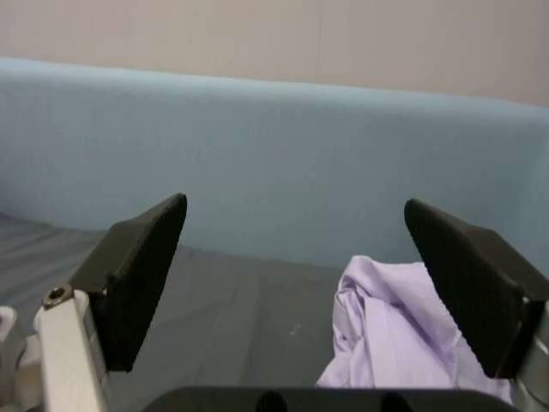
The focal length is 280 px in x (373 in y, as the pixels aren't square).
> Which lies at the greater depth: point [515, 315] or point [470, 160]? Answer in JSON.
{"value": "point [470, 160]"}
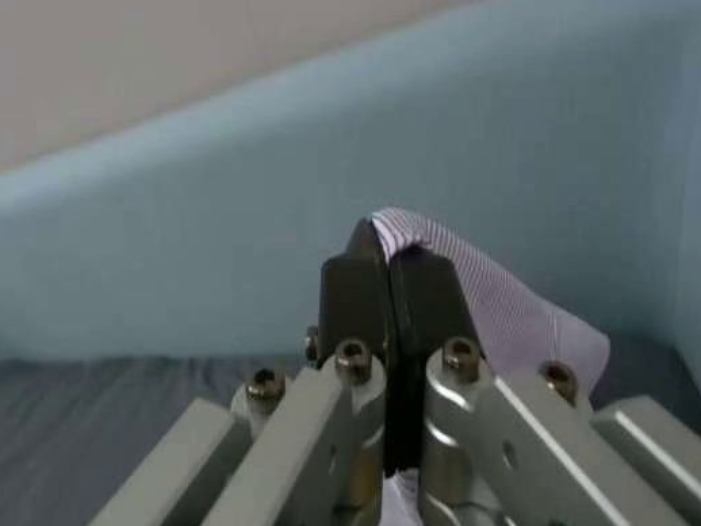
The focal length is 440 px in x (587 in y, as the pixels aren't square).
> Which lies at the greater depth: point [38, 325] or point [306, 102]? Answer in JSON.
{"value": "point [38, 325]"}
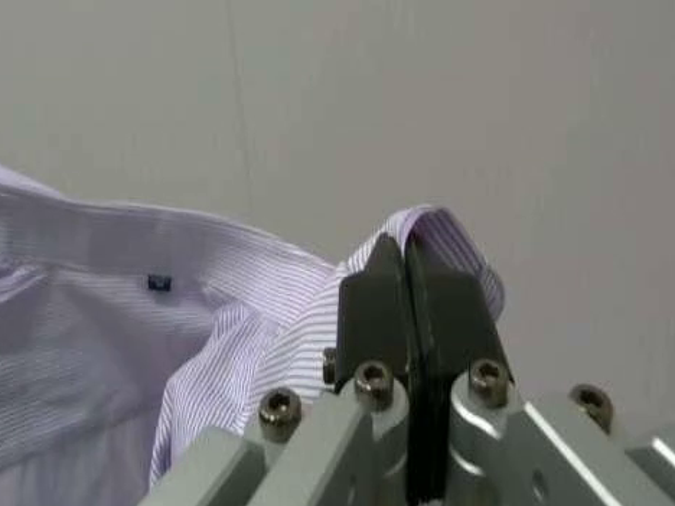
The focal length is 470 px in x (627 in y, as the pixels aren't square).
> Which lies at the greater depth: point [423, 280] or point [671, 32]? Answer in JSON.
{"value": "point [671, 32]"}
